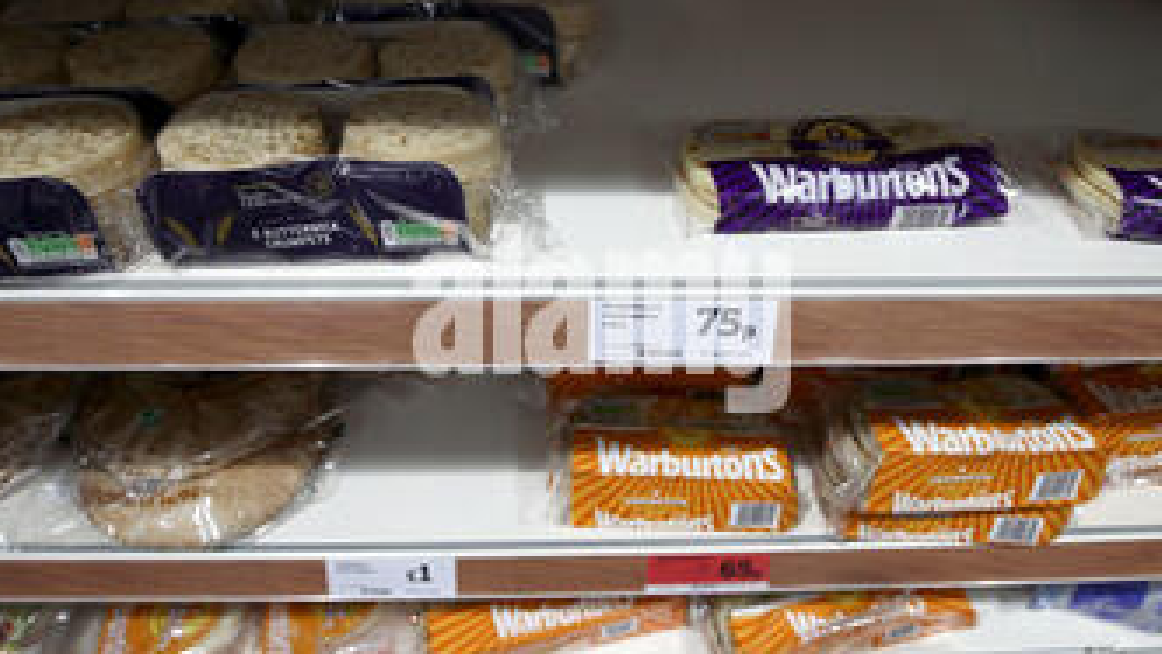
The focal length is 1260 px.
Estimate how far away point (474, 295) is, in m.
0.653
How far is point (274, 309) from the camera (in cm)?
65.0
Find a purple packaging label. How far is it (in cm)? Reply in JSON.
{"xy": [306, 211], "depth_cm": 65.1}
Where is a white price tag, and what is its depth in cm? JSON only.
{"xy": [684, 333], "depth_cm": 67.2}
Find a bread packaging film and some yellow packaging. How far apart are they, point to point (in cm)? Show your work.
Bread packaging film: at (327, 173), depth: about 64.3 cm
Yellow packaging: at (960, 449), depth: about 78.6 cm
Gap across the image: about 39.3 cm
Depth gap = 78.6 - 64.3 = 14.3 cm
Distance = sqrt(gap across the image^2 + depth gap^2) = sqrt(39.3^2 + 14.3^2) = 41.8 cm
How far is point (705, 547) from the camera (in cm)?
81.9
